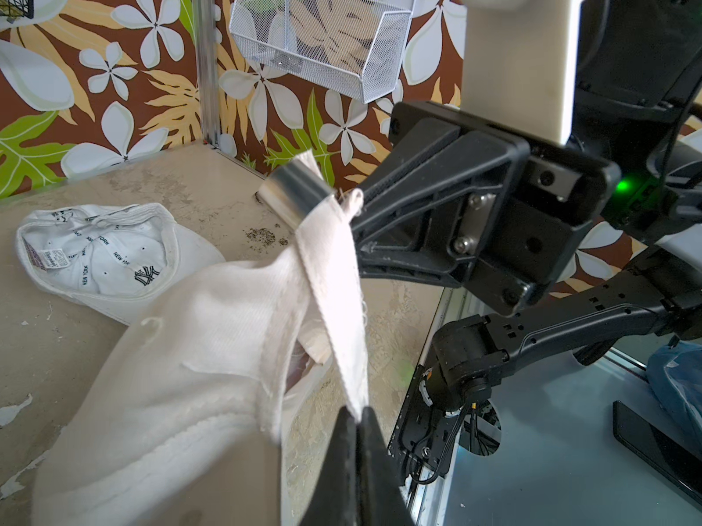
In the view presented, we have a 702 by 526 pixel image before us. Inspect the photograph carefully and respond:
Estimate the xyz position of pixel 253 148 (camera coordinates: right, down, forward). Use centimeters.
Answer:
(-26.6, -29.4, 80.9)

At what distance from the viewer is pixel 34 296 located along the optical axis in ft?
1.34

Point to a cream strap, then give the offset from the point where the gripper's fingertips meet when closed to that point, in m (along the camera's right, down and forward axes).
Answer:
(337, 291), offset (-0.006, -0.042, -0.012)

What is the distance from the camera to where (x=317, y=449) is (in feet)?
1.23

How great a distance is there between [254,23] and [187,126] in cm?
34.4

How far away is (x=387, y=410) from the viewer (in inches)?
16.92

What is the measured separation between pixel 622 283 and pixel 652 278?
0.091ft

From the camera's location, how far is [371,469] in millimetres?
69

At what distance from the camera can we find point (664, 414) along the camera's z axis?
55.1 cm

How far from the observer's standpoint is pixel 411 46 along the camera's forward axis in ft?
1.65

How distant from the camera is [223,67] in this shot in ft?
2.37

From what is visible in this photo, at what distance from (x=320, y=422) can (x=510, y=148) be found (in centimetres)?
38.6

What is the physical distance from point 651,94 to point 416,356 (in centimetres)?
43.2

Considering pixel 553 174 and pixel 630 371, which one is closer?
pixel 553 174

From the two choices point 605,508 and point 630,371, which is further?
point 630,371

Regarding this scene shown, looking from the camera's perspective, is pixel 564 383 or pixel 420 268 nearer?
pixel 420 268

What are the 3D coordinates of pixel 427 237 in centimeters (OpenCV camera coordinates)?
(3.7, -1.2, 14.1)

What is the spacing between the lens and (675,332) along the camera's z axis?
326 mm
